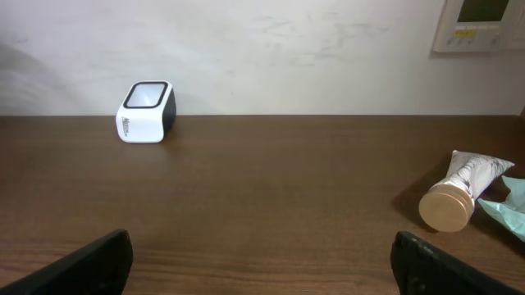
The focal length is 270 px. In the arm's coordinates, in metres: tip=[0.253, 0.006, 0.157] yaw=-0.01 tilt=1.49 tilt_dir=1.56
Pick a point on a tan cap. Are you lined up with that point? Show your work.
Tan cap: pixel (445, 204)
Spot straight below the gripper: below the picture
Error right in the picture ≈ 0.199 m
Error up in the picture ≈ 0.158 m
Picture right, in the arm's axes = (cos(yaw), sin(yaw)) = (cos(-0.01), sin(-0.01)) = (1.000, -0.010)
Picture up, in the arm's axes = (-sin(yaw), cos(yaw)) = (0.010, 1.000)
Move = error right × picture right + error up × picture up = 0.199 × (1.000, -0.010) + 0.158 × (0.010, 1.000) = (0.201, 0.156) m
Target = tip + move = (0.253, 0.006) + (0.201, 0.156) = (0.454, 0.162) m
Distance to move = √(0.201² + 0.156²) = 0.254 m
Lined up (within 0.02 m)? 0.254 ≥ 0.02, so no
